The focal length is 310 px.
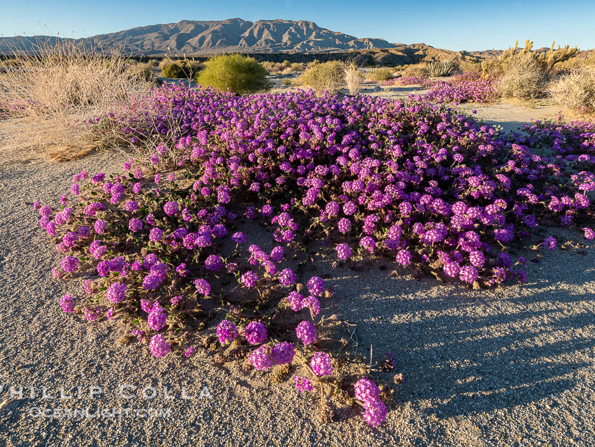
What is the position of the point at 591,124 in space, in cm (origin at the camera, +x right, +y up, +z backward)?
(740, 249, -757)

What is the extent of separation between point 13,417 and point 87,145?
6217 mm

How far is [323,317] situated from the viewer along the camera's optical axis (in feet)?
9.32

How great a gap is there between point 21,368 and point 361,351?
2798 millimetres

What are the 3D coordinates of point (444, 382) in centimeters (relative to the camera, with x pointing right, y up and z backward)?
(115, -124, -238)

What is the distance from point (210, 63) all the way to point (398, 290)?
1403 centimetres

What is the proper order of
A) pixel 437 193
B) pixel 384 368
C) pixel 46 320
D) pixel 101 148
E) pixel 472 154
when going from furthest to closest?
1. pixel 101 148
2. pixel 472 154
3. pixel 437 193
4. pixel 46 320
5. pixel 384 368

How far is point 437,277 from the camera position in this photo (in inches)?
132

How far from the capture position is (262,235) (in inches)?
163

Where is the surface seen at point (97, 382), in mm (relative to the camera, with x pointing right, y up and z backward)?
(-1564, -1249, -2438)

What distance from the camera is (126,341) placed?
9.12 feet

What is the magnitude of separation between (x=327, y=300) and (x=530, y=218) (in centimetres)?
300

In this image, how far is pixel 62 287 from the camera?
3.38 m

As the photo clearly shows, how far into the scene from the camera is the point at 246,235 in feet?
13.5

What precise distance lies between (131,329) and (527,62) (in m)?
16.9

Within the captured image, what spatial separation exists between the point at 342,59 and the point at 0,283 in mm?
50954

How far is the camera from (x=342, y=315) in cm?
300

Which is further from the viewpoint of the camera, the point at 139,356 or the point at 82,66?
the point at 82,66

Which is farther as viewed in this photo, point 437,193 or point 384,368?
point 437,193

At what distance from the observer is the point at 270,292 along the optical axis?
313 centimetres

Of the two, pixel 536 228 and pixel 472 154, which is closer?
pixel 536 228

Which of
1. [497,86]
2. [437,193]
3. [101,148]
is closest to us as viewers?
[437,193]

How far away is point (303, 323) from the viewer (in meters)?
2.43
